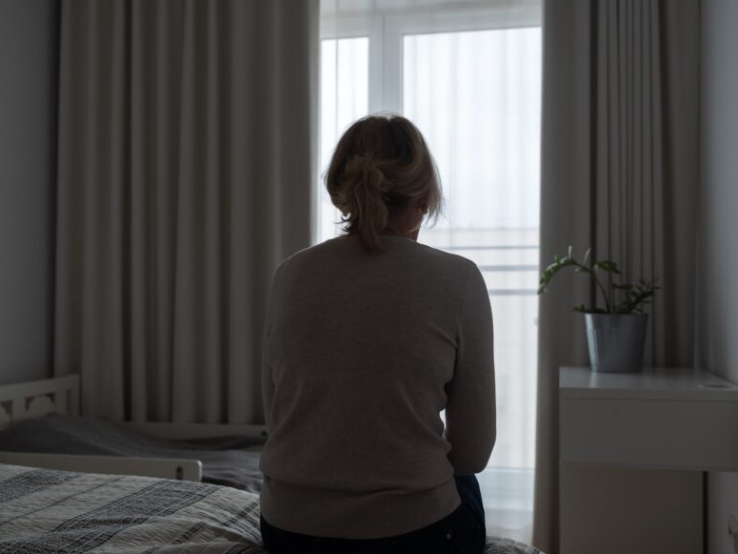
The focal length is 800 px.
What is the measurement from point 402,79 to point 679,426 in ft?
6.03

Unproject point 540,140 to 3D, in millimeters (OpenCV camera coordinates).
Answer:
(676, -537, 3187)

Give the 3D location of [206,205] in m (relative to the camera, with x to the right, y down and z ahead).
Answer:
(-0.71, -0.31, 3.49)

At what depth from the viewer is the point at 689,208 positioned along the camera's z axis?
10.0 ft

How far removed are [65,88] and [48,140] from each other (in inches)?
9.8

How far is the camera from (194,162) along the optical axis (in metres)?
3.53

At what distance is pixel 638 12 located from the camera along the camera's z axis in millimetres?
3089

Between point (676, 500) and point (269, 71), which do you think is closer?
point (676, 500)

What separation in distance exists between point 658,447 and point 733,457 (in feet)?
0.66

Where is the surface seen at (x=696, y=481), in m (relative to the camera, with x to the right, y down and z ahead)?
(1.15, 0.72, 2.83)

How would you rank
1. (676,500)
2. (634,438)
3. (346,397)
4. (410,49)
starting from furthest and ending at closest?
(410,49)
(676,500)
(634,438)
(346,397)

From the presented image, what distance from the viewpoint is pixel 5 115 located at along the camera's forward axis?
3357mm

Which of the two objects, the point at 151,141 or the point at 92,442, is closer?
the point at 92,442

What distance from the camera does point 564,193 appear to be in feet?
10.3

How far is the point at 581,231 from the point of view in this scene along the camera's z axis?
10.2 feet

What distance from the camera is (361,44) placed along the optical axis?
345cm

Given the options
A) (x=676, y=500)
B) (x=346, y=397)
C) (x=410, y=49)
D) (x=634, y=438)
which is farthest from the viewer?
(x=410, y=49)

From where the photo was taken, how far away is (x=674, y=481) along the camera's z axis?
2835 millimetres

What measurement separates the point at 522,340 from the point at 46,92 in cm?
238

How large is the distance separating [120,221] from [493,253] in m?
1.63

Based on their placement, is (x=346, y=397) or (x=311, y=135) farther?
(x=311, y=135)

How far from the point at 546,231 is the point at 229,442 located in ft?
4.97

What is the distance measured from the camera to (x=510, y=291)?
325 centimetres
